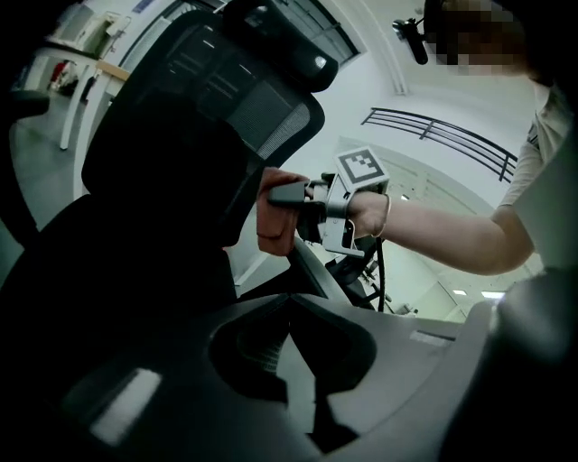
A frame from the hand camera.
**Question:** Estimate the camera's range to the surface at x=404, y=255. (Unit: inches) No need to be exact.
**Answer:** Depth: 157 in.

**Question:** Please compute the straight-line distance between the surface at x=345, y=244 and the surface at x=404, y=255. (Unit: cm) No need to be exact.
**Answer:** Roughly 560 cm in a straight line.

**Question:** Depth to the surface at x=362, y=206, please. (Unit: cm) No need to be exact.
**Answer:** 17 cm or so.

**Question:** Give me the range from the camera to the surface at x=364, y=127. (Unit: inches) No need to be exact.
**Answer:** Around 89 in.

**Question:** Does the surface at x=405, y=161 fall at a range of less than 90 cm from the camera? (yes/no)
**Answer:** No

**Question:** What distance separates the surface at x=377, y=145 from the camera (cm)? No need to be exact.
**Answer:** Its depth is about 198 cm.

